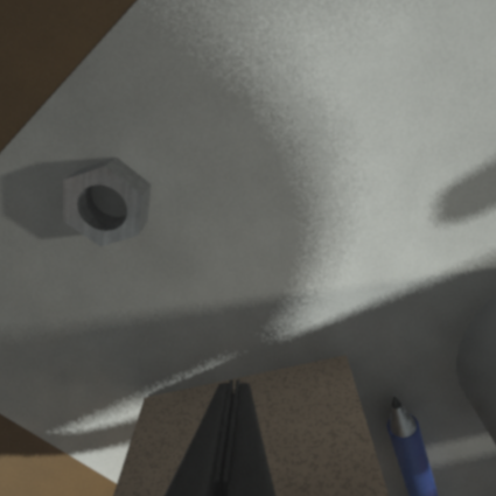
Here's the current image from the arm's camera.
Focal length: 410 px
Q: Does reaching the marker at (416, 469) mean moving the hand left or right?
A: right
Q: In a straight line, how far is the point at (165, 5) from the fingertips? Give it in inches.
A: 3.6 in
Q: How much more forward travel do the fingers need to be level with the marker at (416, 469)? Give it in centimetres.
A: 3.3 cm
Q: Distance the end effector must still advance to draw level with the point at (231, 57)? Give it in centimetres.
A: 3.7 cm
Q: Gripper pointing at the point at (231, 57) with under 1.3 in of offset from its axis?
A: no
